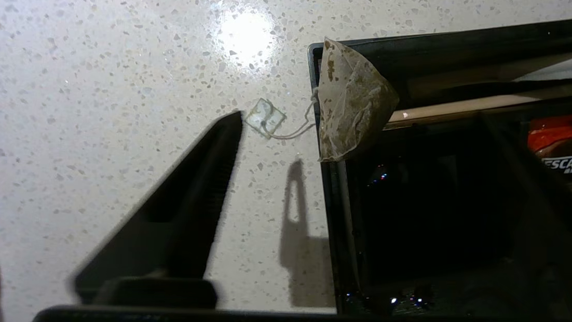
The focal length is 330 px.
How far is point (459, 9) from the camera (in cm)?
23.0
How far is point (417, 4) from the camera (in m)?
0.228
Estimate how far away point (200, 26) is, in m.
0.218
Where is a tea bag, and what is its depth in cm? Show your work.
Location: (357, 96)
Endpoints: (358, 53), (358, 151)
Span in pixels = 151 − 53 = 98 px
Physical span ≈ 3.7 cm
Distance = focal length × physical span / span in pixels = 330 × 3.7 / 98 = 12.5 cm
